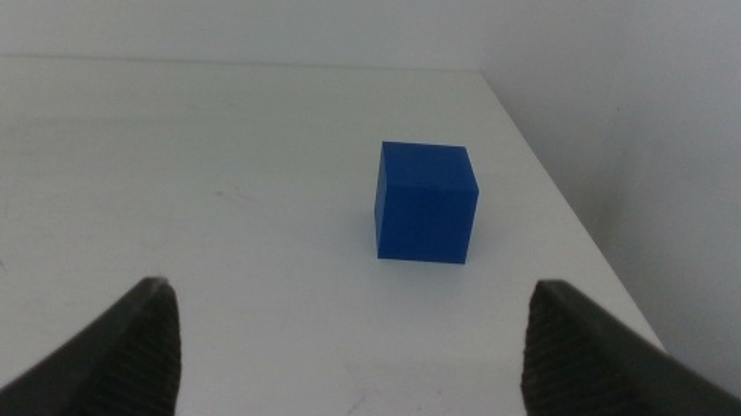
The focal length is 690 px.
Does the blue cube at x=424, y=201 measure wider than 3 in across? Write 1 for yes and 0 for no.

0

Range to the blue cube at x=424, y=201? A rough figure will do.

15 in

